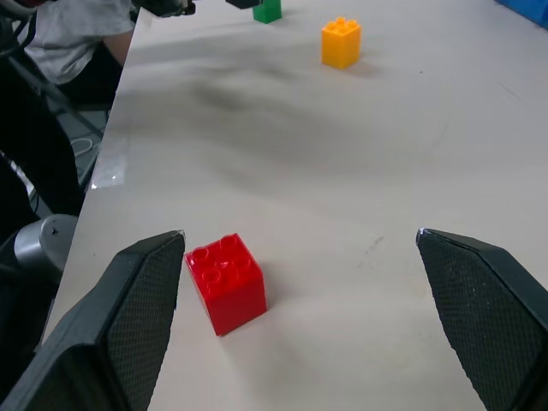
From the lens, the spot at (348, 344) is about 165mm away.
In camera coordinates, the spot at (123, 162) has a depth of 299mm.
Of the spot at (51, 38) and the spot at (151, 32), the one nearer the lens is the spot at (151, 32).
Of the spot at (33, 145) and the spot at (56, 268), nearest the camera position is the spot at (56, 268).
